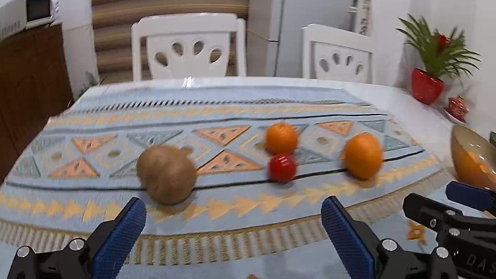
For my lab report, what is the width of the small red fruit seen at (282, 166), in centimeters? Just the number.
3.1

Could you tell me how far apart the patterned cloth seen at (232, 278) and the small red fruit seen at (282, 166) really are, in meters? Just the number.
0.128

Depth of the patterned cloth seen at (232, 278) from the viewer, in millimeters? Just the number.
150

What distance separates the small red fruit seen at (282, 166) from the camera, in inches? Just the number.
9.2

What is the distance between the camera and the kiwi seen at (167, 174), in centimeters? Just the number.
19.1

